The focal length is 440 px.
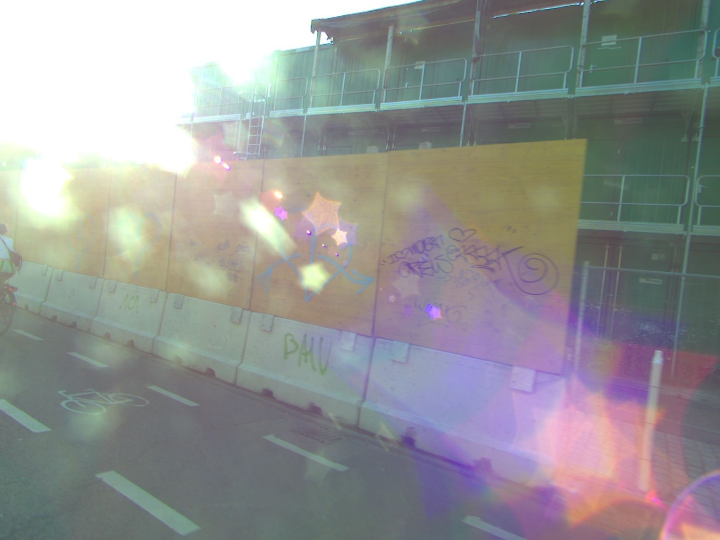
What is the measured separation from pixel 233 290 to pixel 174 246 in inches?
63.1

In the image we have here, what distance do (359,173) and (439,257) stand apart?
1.40 m

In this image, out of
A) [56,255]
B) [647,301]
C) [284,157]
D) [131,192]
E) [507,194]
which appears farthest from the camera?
[647,301]

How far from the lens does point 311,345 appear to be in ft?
17.9

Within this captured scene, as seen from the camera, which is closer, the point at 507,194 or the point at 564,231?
the point at 564,231

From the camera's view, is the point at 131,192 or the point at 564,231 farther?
the point at 131,192

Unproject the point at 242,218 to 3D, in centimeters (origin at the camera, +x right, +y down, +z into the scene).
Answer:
(-167, -69, 635)

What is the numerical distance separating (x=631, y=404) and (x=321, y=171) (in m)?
5.79

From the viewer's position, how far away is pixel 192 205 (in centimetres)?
700

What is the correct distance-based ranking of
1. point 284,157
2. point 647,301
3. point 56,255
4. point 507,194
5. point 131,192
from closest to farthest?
1. point 507,194
2. point 284,157
3. point 131,192
4. point 56,255
5. point 647,301

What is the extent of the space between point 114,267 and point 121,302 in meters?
0.70

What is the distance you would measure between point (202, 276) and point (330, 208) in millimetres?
2564

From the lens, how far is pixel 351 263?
5.23m

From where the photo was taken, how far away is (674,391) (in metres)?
8.18

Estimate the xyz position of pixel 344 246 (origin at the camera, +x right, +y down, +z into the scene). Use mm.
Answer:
(-179, -270, 5307)

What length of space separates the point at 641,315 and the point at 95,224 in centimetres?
1178

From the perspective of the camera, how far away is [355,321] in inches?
204

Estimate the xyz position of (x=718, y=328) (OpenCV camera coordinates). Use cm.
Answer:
(773, 121, 943)

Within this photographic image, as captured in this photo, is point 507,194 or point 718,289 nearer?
point 507,194

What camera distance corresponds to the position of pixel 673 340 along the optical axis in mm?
9129

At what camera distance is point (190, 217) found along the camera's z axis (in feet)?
23.0

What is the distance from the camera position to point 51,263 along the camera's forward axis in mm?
9558

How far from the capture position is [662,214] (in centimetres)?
1000
